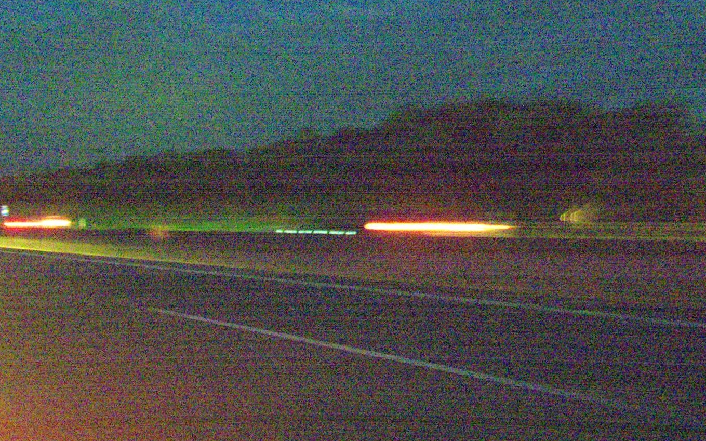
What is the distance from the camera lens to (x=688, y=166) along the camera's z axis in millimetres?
29701

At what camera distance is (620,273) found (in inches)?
337

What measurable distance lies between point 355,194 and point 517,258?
32.7 meters

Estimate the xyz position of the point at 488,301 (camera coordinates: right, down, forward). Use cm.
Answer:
(216, 126, 858)

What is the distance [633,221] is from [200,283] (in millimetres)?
24411

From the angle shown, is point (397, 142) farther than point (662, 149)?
Yes

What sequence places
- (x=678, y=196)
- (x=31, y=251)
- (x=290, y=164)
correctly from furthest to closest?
(x=290, y=164), (x=678, y=196), (x=31, y=251)

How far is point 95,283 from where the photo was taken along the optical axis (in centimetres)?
1111

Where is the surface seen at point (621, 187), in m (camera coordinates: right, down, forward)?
(15.07, -1.80, 30.58)

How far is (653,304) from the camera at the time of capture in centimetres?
815

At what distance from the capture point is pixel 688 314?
7392 millimetres

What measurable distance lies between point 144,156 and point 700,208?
59010 mm

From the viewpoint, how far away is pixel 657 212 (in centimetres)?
2786

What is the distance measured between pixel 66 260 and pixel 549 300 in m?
15.8

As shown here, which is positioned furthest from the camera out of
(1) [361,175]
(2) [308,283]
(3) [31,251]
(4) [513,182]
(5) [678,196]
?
(1) [361,175]

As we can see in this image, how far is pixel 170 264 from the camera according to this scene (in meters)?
15.5

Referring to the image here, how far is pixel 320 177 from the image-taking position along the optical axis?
43766 millimetres

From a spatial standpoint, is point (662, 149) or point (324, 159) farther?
point (324, 159)

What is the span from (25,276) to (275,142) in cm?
4265

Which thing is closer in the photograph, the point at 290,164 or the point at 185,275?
the point at 185,275

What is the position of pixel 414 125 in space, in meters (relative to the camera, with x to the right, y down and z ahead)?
(5.14, -7.77, 44.08)

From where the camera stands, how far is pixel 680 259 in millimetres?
8113

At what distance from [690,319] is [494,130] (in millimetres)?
30975
